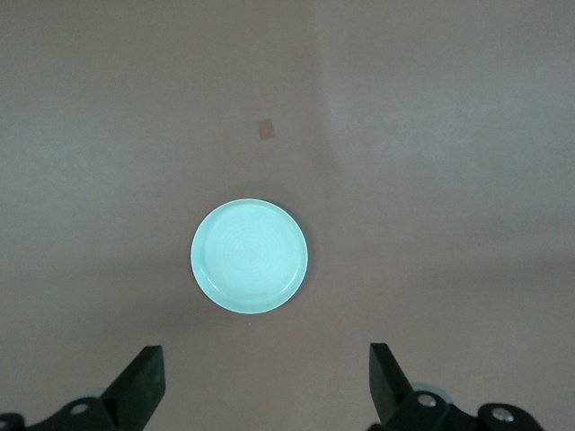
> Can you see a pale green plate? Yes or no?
Yes.
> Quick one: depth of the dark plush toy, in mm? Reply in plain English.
I'd need a view that shows the dark plush toy, and this one doesn't.
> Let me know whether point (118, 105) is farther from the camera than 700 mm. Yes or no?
No.
